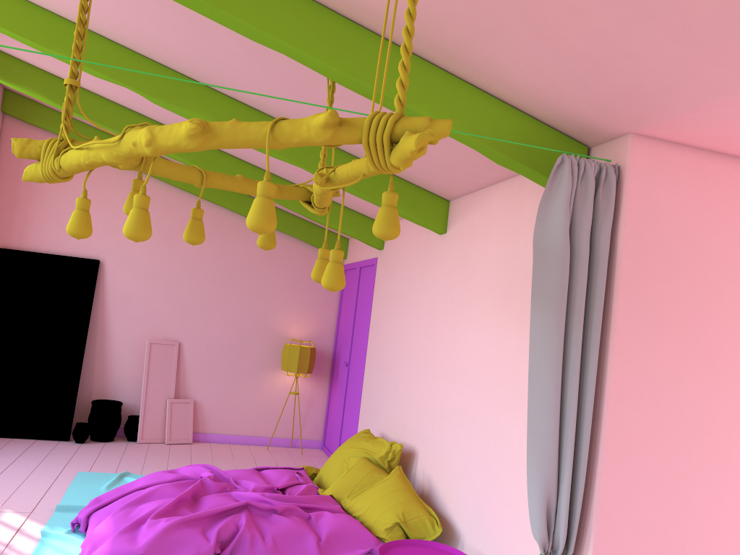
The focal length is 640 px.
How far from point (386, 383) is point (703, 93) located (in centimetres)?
440

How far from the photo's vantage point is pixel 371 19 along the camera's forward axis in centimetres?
312

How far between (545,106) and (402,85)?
1.44 m

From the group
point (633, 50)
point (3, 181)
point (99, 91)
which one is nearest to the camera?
point (633, 50)

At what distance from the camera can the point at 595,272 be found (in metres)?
3.23

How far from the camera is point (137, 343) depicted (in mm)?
8247

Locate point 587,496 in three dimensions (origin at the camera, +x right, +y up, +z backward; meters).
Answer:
(1.09, -1.06, -3.21)

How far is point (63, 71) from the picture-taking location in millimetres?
6080

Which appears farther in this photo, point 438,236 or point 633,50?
point 438,236

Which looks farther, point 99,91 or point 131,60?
point 99,91

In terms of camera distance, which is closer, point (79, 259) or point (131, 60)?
point (131, 60)

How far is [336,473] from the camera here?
5.62 meters

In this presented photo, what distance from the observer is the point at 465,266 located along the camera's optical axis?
501cm

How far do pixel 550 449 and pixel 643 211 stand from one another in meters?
1.29

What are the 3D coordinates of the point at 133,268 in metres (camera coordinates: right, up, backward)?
(-3.05, 0.21, -8.25)

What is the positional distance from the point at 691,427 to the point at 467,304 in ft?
6.29

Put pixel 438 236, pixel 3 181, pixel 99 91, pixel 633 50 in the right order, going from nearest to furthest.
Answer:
pixel 633 50 → pixel 438 236 → pixel 99 91 → pixel 3 181

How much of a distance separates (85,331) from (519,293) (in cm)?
585

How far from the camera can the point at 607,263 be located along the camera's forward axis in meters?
3.22

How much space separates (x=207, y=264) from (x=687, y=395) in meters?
6.50

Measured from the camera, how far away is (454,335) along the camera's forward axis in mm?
5026

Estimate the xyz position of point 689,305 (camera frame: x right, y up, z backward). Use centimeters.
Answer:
(165, -11, -331)

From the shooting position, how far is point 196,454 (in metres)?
7.73
